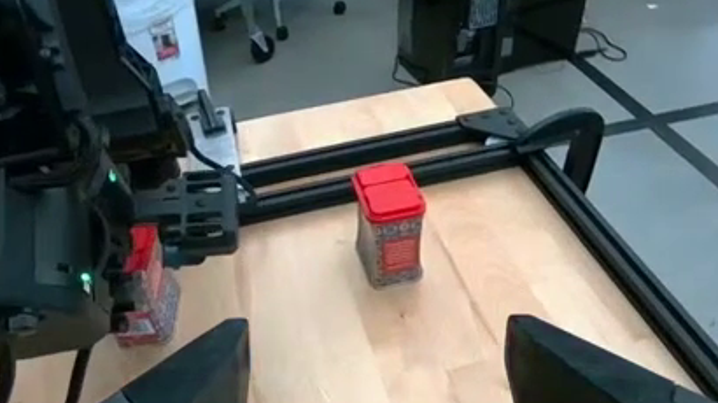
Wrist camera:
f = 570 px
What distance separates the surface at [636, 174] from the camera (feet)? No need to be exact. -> About 6ft from the camera.
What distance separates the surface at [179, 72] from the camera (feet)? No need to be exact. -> About 7ft from the camera.
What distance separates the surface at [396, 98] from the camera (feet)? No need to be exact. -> About 2ft from the camera.
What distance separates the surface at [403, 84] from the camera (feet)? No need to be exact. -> About 8ft from the camera.
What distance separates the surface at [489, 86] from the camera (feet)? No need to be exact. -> About 8ft from the camera.
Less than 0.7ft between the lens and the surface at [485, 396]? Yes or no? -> No.
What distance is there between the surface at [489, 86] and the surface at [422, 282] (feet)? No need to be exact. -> It comes to 6ft.
